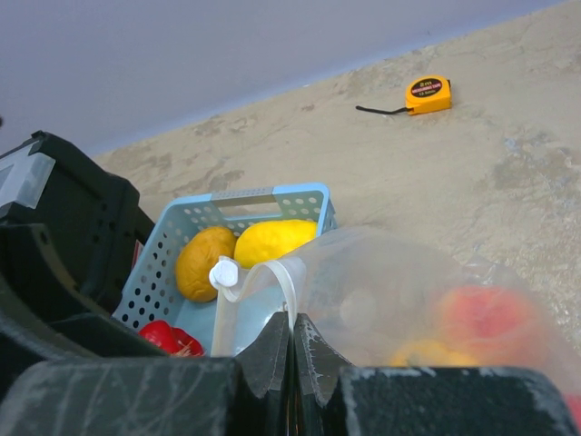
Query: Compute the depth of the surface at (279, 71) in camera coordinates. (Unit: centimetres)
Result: 68.7 cm
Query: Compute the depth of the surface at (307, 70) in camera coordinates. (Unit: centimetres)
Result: 67.9 cm
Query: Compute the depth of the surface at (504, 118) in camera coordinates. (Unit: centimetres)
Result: 45.8 cm
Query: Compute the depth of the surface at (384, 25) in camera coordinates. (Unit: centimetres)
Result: 61.4 cm
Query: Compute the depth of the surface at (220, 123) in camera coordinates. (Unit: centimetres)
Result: 71.2 cm
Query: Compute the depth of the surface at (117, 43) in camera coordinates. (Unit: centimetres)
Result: 67.1 cm
